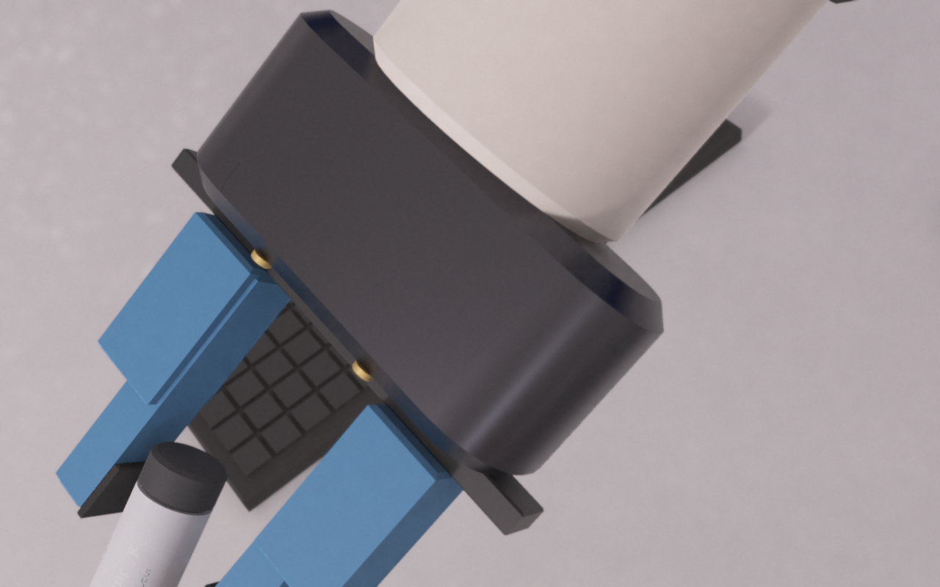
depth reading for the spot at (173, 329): 9.2 inches
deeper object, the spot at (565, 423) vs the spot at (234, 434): The spot at (234, 434)
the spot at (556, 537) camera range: 20.2 inches
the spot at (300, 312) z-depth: 23.5 inches
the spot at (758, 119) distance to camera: 25.5 inches
